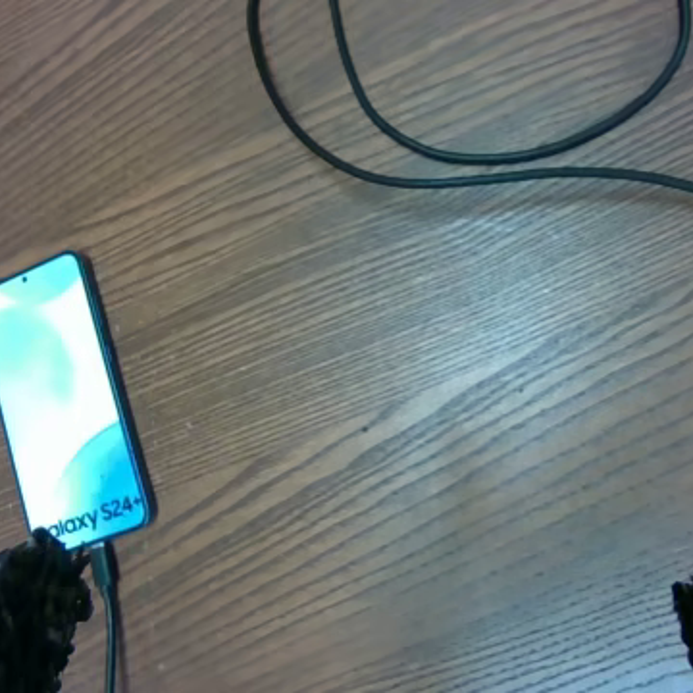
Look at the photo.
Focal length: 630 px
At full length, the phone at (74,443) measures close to six inches.
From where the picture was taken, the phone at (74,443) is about thirteen inches away.
